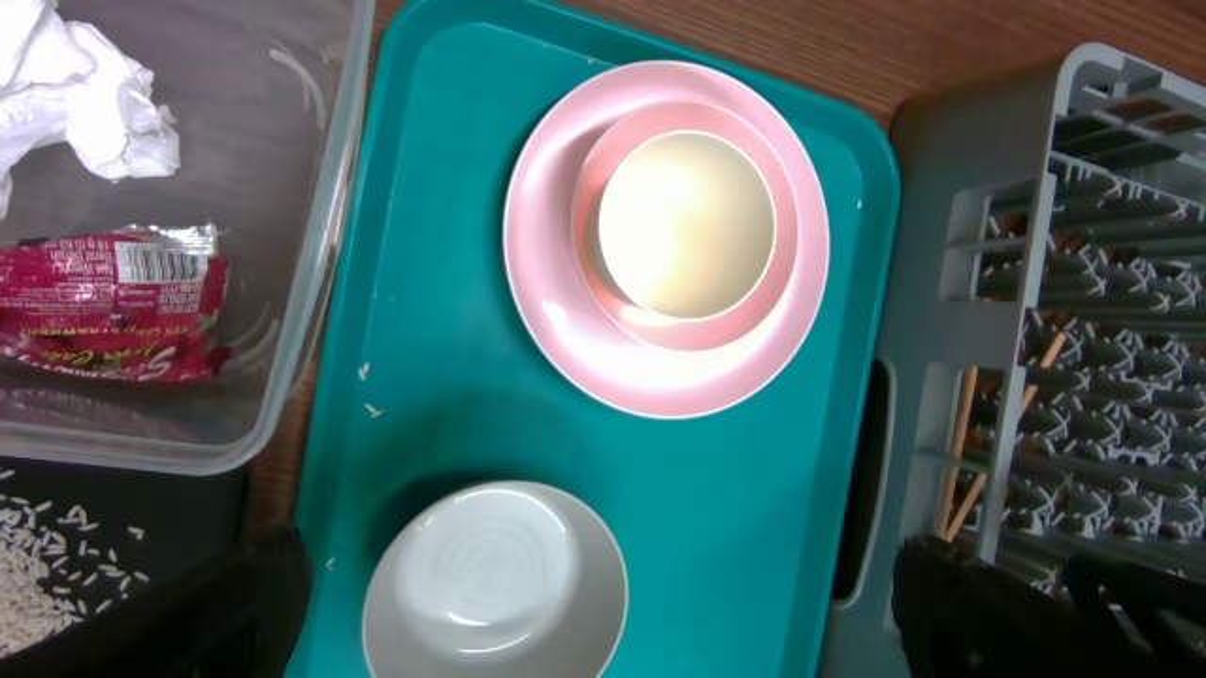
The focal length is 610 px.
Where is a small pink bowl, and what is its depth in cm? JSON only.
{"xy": [675, 115], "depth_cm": 28.6}
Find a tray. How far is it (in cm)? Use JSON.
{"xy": [713, 490], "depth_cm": 35.9}
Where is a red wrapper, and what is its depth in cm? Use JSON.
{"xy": [110, 294], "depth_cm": 25.1}
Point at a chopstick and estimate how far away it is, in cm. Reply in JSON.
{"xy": [1058, 341], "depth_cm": 42.1}
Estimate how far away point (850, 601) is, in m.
0.364
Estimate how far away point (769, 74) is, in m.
0.360
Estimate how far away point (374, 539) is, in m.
0.302
